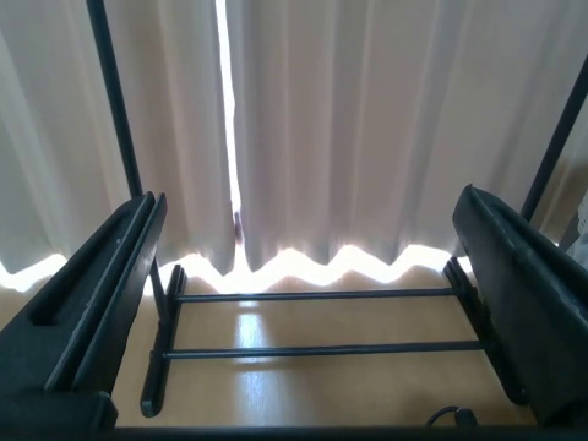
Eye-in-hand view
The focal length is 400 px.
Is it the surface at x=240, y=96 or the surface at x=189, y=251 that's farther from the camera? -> the surface at x=189, y=251
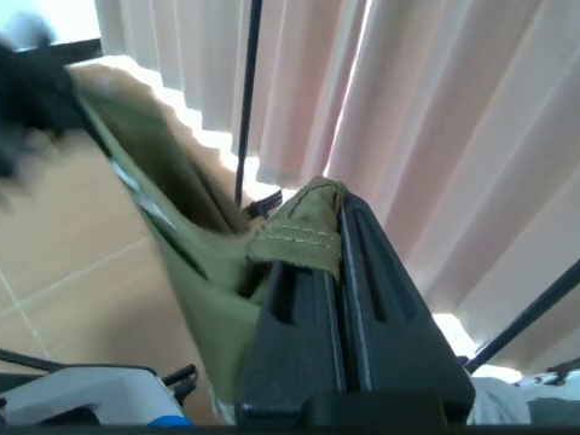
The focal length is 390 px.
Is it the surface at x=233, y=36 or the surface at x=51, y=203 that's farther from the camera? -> the surface at x=51, y=203
